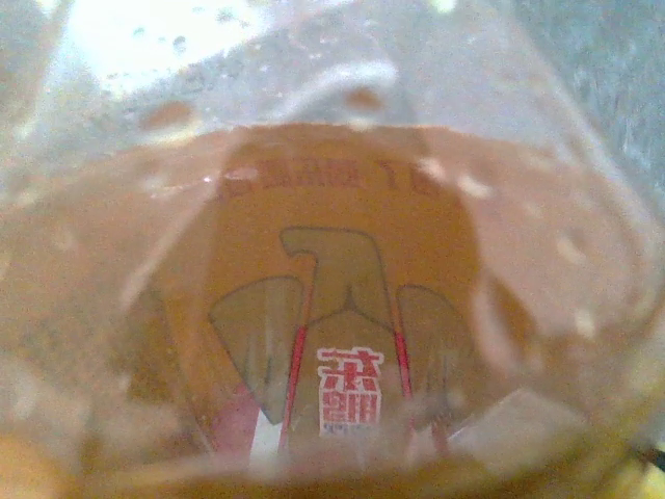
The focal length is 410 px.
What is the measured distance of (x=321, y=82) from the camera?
403mm

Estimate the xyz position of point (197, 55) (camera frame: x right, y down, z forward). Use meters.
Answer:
(-0.134, -0.201, 0.418)

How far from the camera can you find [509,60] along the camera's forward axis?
402 millimetres

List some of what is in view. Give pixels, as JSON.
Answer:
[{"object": "held bottle", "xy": [333, 311]}]

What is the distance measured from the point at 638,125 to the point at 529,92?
101 mm

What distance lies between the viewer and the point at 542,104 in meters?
0.384

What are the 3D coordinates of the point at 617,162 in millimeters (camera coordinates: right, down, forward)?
(258, -78, 360)

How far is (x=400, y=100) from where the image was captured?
392mm

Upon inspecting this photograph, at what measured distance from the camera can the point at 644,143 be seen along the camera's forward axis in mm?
365

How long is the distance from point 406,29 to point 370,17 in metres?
0.042

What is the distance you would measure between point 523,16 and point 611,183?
201 mm

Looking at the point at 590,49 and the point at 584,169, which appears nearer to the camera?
the point at 584,169

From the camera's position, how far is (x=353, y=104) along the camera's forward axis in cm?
39.3

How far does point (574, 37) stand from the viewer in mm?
407

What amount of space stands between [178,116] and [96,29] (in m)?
0.096

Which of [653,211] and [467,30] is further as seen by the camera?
[467,30]

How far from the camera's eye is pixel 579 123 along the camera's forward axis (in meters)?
0.375

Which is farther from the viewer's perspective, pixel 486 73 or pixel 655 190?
pixel 486 73
